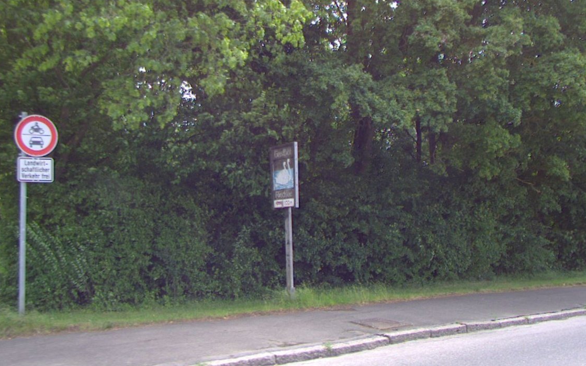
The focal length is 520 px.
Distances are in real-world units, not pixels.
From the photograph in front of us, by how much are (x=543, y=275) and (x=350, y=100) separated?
358 inches

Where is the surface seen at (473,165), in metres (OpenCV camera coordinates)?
(5.17, -0.46, 16.10)

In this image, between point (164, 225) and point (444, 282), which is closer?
point (164, 225)

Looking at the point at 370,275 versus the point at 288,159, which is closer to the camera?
the point at 288,159

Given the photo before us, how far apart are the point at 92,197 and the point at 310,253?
5610mm

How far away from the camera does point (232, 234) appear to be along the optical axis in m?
14.5

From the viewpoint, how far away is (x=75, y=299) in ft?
32.3

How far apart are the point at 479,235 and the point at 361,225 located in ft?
12.8

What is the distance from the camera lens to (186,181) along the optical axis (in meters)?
14.0

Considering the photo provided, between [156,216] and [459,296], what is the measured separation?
21.4 ft

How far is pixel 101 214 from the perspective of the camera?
10002 mm

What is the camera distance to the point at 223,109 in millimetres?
12417

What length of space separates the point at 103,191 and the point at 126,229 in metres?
0.91

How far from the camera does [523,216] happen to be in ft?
60.2

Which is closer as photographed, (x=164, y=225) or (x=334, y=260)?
(x=164, y=225)

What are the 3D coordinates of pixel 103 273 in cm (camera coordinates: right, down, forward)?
(-380, 174, 986)

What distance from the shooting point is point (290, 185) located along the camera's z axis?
9.40m

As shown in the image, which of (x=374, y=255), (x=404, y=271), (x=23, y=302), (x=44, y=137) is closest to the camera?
(x=44, y=137)

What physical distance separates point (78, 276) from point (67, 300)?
0.52 metres

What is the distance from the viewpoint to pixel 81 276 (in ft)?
31.3

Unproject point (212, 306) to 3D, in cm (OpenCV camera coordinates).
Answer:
(-149, 218, 930)

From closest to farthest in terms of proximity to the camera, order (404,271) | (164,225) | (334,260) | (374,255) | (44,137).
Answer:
(44,137) < (164,225) < (334,260) < (374,255) < (404,271)

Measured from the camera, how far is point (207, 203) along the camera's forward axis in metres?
12.6
